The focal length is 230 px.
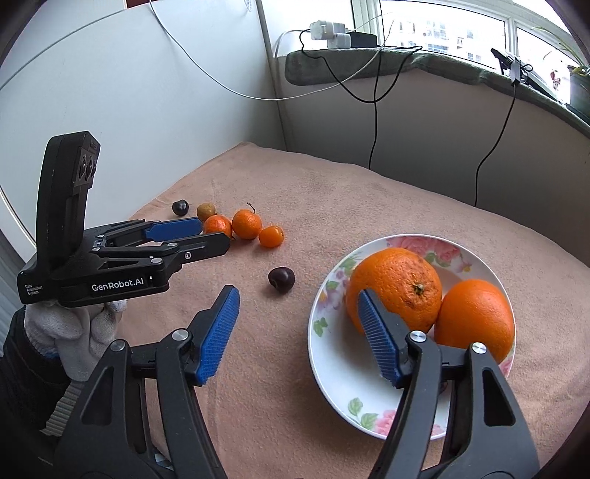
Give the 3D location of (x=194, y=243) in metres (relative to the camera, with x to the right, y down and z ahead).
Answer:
(-0.075, 0.008, 0.155)

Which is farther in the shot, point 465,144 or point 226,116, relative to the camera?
point 226,116

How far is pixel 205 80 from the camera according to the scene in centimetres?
35.1

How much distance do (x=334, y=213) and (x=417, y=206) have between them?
0.113 metres

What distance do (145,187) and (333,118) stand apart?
16.37 inches

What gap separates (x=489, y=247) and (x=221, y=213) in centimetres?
36.7

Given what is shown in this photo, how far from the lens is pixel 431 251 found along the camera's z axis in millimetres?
189

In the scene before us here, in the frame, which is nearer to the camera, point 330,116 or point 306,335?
point 306,335

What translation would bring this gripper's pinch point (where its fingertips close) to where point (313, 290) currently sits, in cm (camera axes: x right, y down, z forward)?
(1.6, 1.9, 8.4)

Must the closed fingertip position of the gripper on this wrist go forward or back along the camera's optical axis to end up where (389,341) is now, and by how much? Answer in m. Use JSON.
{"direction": "back", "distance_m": 0.057}

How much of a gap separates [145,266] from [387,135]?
450 mm

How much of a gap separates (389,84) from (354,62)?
0.082 m

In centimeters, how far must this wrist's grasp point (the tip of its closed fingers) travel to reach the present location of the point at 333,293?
5.7

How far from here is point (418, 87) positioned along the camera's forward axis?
0.971 feet

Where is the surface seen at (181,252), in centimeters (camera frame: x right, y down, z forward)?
(-7.9, 1.3, 14.2)

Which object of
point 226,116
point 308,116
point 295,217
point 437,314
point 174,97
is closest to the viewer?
point 437,314

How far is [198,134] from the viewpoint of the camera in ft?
1.306

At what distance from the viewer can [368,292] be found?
104 mm

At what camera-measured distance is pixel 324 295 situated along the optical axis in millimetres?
172

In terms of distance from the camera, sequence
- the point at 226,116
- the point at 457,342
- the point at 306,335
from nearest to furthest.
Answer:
1. the point at 457,342
2. the point at 306,335
3. the point at 226,116

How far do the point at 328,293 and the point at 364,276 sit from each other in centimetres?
3.9

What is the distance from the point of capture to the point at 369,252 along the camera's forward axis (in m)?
0.197

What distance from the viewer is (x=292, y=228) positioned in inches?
10.77

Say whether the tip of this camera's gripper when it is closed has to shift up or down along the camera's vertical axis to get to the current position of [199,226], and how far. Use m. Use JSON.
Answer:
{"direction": "up", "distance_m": 0.042}

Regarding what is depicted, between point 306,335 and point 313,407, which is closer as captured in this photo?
point 313,407

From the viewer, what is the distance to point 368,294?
10.2cm

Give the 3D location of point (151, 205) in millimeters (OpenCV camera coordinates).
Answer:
(-271, -51, 362)
